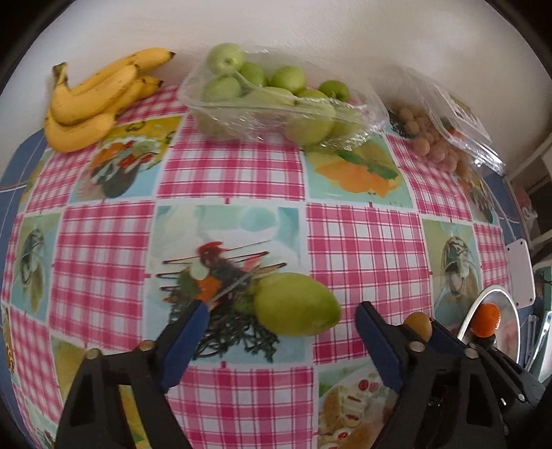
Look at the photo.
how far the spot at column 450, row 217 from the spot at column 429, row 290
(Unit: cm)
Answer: The direct distance between the spot at column 450, row 217 and the spot at column 429, row 290 works out to 10.7 cm.
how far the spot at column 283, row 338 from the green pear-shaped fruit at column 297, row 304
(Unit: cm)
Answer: The direct distance between the spot at column 283, row 338 and the green pear-shaped fruit at column 297, row 304 works out to 4.1 cm.
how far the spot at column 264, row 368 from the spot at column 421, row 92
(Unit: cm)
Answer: The direct distance between the spot at column 264, row 368 and the spot at column 421, row 92 works out to 33.7 cm.
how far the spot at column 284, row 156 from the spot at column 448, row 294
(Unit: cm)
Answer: The direct distance between the spot at column 284, row 156 and the spot at column 448, row 294 works out to 21.8 cm.
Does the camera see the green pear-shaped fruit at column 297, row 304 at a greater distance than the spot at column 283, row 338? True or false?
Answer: False.
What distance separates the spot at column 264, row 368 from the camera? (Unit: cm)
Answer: The spot at column 264, row 368 is at a depth of 12.7 cm.
